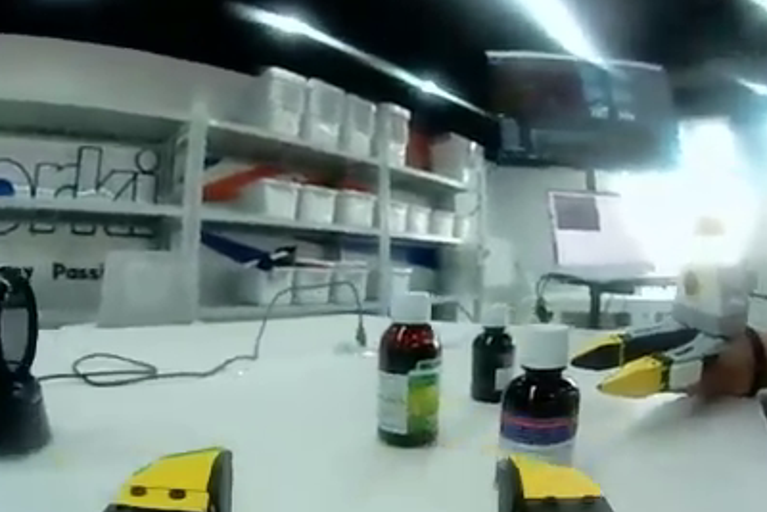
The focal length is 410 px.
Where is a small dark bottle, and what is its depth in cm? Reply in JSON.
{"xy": [409, 351], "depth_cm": 28.7}
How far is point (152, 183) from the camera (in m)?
2.406
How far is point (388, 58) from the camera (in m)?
3.105
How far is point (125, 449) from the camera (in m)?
0.254
